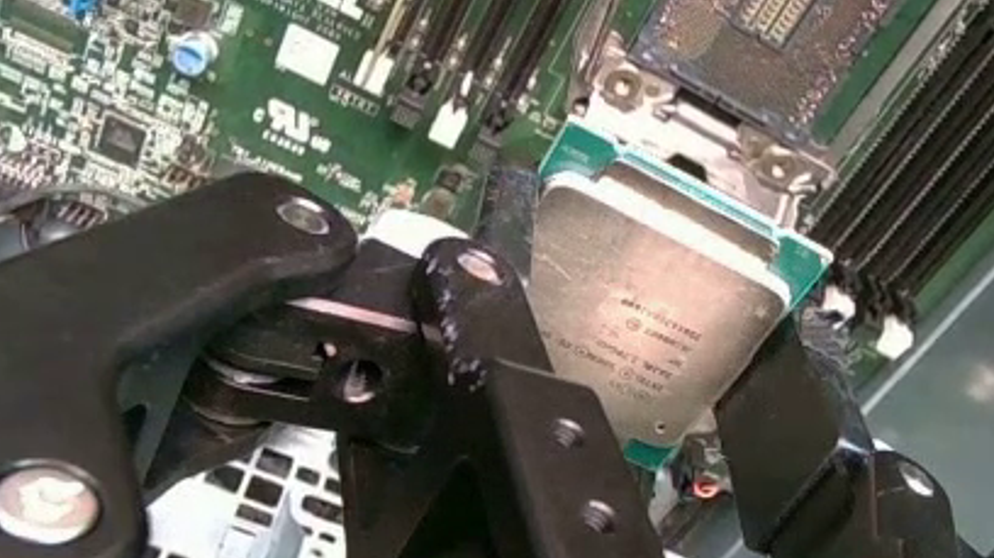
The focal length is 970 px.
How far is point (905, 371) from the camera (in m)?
0.286
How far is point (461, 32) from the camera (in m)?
0.231
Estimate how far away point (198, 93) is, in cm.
24.7
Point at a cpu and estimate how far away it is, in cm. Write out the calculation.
Pixel: (659, 305)
Edge pixels: (542, 189), (743, 365)
Apparent size = sqrt((743 - 542)^2 + (365 - 189)^2) = 267 px
Physical size ≈ 4.2 cm
Depth = focal length * physical size / apparent size = 970 * 4.2 / 267 = 15.3 cm
